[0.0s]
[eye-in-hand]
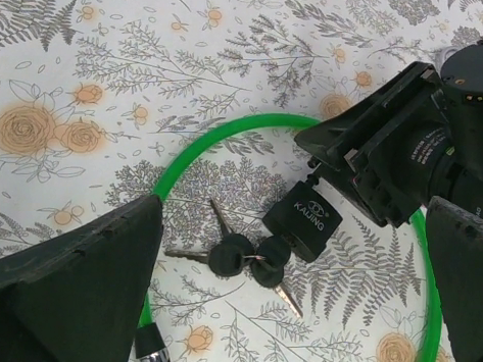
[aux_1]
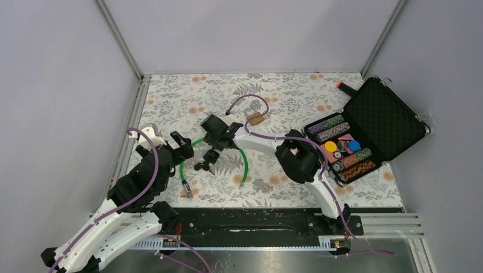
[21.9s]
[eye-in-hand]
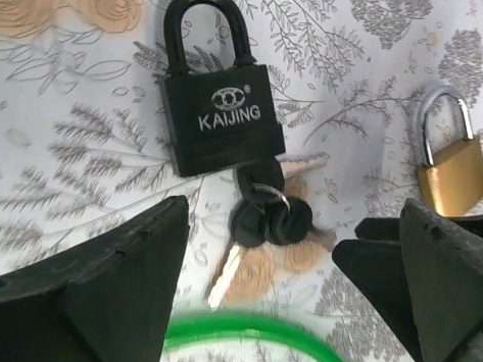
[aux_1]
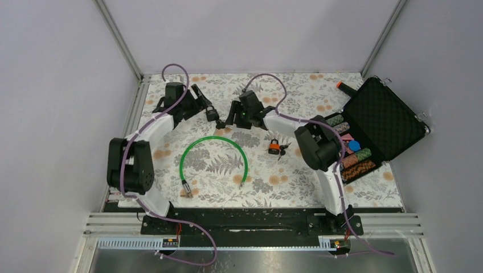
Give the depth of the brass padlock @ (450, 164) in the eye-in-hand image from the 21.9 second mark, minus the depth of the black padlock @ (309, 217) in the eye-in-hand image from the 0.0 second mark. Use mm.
-50 mm

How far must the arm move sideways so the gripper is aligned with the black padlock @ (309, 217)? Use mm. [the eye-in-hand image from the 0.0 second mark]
right by 12 mm

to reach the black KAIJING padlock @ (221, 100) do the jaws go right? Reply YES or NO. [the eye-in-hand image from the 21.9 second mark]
NO

